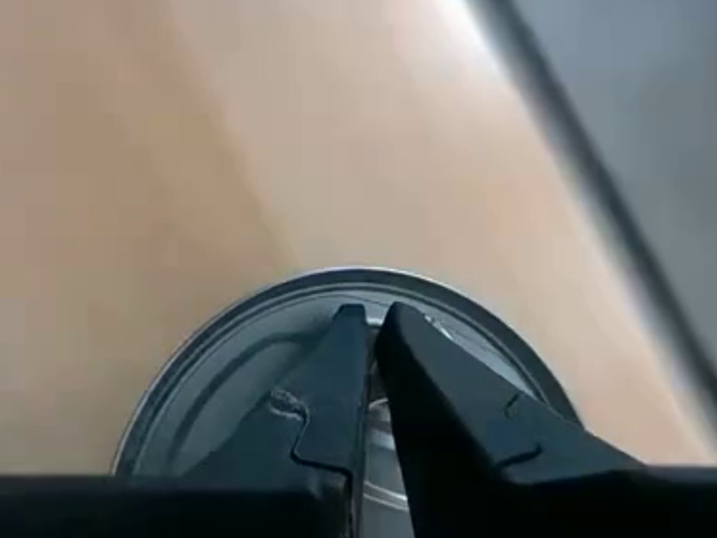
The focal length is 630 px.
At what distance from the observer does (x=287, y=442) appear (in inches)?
2.49

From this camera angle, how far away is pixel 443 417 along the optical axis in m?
0.07

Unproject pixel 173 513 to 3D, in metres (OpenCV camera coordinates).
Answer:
(-0.010, 0.014, 0.035)

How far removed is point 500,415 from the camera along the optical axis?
0.07 m

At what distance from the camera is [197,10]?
17.4 cm

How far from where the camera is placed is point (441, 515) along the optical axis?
78mm

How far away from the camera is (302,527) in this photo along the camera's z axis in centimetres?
3.6

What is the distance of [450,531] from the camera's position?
2.94 inches

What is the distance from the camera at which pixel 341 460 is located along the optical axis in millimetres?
61

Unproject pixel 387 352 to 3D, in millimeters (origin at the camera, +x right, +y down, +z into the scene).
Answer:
(5, 13, 102)

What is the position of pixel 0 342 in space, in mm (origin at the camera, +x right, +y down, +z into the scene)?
(-89, 19, 152)

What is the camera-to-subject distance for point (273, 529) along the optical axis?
0.04 metres
